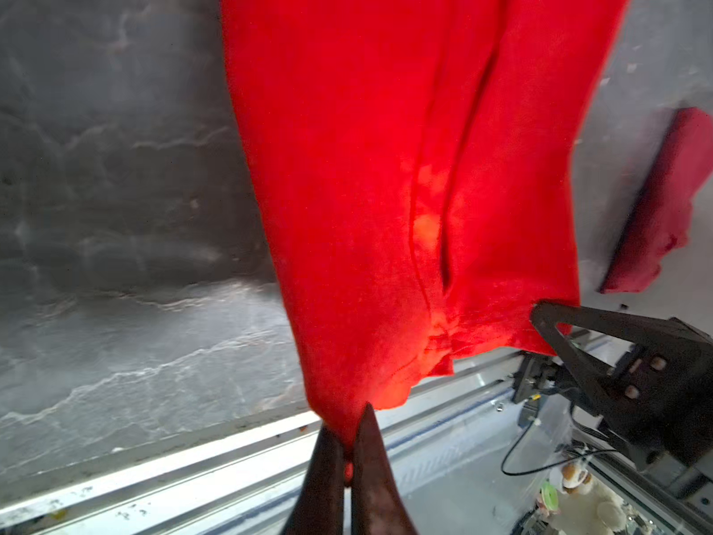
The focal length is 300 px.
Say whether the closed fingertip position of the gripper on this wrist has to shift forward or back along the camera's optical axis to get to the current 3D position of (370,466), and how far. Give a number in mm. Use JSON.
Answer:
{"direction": "back", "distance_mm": 25}

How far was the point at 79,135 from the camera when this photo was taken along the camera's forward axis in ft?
0.28

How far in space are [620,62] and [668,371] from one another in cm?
23.8

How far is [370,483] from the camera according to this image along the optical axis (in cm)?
6.7

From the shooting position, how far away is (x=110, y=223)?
95 mm

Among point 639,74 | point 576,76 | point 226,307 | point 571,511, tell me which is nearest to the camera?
point 226,307

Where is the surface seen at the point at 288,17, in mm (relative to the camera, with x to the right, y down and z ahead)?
(-23, -80, 99)

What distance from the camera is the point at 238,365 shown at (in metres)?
0.14

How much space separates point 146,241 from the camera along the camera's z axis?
10.3cm

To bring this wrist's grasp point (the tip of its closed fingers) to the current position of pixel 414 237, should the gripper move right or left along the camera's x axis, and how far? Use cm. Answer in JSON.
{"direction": "right", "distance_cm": 3.4}

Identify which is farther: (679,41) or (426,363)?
(679,41)

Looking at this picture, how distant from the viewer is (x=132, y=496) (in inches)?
5.36

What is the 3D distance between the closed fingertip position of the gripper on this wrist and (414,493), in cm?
27.5

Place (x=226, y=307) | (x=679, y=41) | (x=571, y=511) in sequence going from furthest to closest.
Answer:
(x=571, y=511)
(x=679, y=41)
(x=226, y=307)

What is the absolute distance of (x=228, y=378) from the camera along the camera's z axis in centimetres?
14.2

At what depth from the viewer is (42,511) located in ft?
0.38

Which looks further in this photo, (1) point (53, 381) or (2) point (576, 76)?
(2) point (576, 76)

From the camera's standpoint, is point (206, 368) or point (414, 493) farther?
point (414, 493)

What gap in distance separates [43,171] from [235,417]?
4.82 inches

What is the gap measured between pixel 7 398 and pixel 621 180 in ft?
1.66

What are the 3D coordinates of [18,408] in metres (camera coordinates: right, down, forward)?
(-0.114, 0.044, 0.100)

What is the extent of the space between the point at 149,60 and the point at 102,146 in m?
0.03

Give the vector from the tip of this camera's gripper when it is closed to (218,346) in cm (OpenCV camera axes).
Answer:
(-5.8, -1.5, 3.7)

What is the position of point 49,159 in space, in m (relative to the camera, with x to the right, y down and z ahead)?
(-0.088, -0.029, 0.082)

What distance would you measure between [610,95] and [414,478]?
37.2 centimetres

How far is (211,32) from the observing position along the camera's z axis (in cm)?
9.2

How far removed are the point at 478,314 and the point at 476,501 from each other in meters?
0.38
